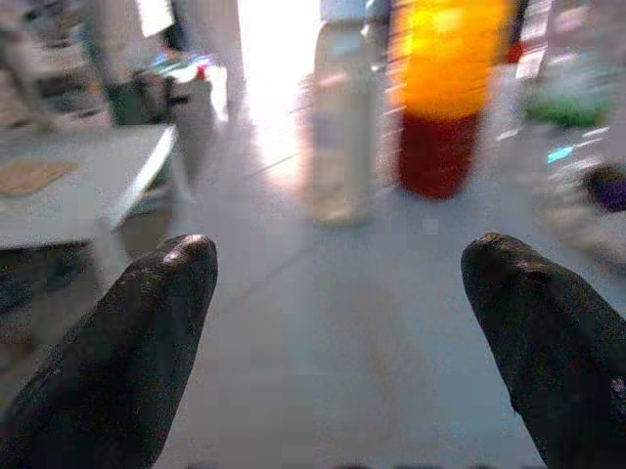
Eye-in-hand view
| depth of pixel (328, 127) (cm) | 24 |
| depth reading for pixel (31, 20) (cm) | 120 |
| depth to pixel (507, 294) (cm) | 8 |
